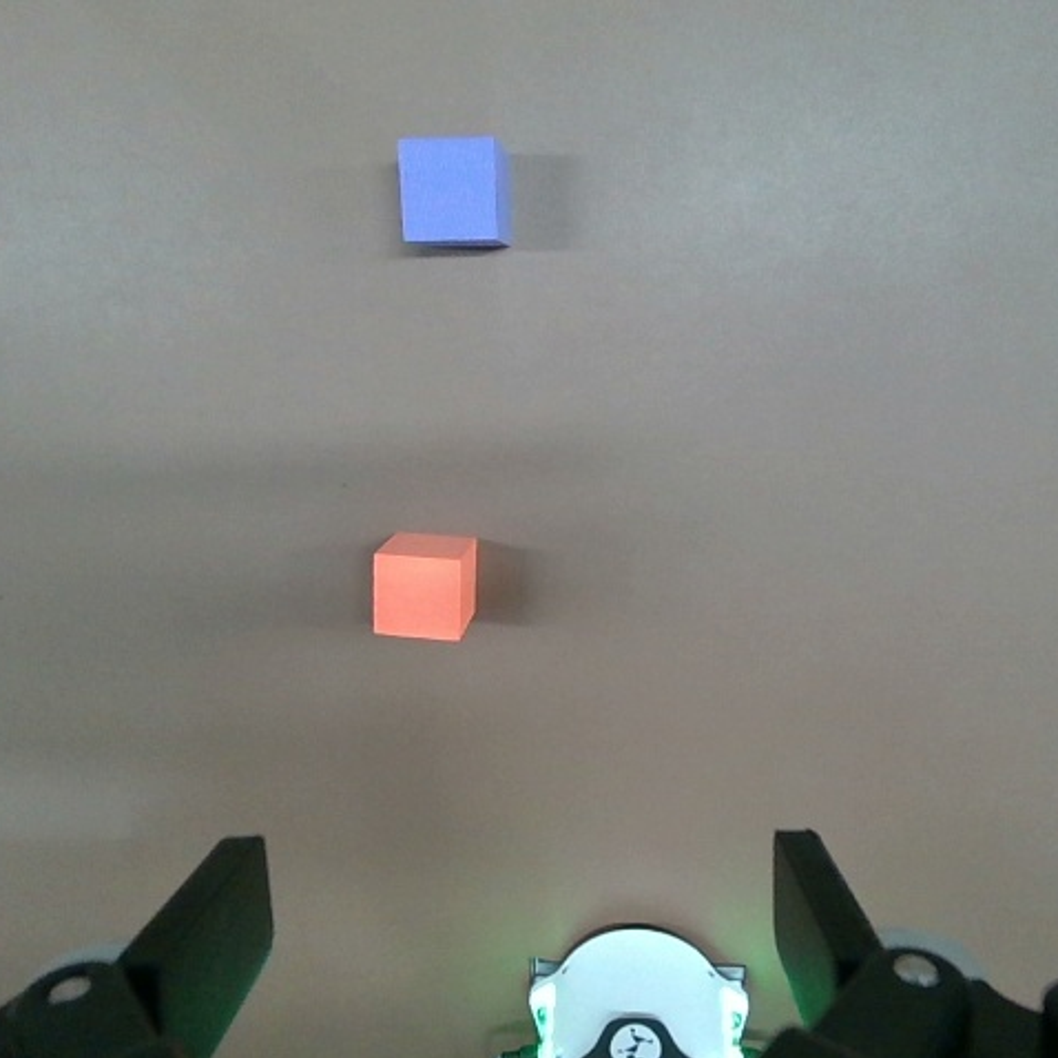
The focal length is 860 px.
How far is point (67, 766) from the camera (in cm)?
73.2
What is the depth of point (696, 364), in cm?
60.6
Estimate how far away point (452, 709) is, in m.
0.692
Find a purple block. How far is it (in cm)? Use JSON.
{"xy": [454, 191], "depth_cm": 52.6}
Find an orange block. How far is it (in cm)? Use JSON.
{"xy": [423, 589], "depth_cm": 60.0}
